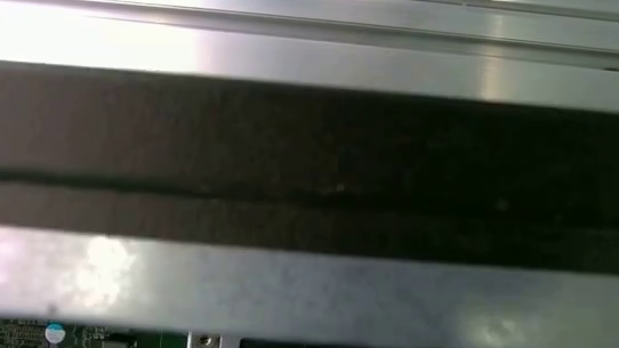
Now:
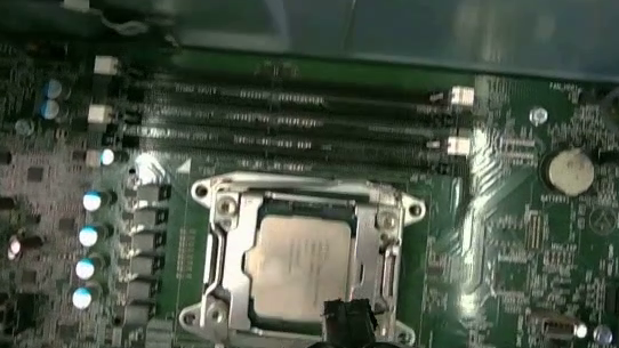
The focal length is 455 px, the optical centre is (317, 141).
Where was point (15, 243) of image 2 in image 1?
out of view
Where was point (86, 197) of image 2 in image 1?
[48, 330]
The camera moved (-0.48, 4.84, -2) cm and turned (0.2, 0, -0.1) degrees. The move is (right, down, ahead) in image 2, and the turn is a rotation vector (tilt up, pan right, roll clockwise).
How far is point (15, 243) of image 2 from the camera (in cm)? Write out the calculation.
Match in image 1: out of view, so can't triangulate
Depth: about 18.6 cm
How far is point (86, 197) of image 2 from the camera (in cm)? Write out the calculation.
Match in image 1: (48, 330)
Lens distortion: small
Corrected for the turn = (48, 330) rotated by (-0.2, 0, 0.1) degrees = (47, 331)
Disparity in y = 331 - 197 = 134 px
Pixels from centre = 331 - 141 = 190 px
Depth = (focal length * move down - pixels from centre * move ahead) / disparity = (455 * 4.84 - 190 * (-2)) / 134 = (2202.2 - (-380)) / 134 = 2582.2 / 134 = 19.3 cm
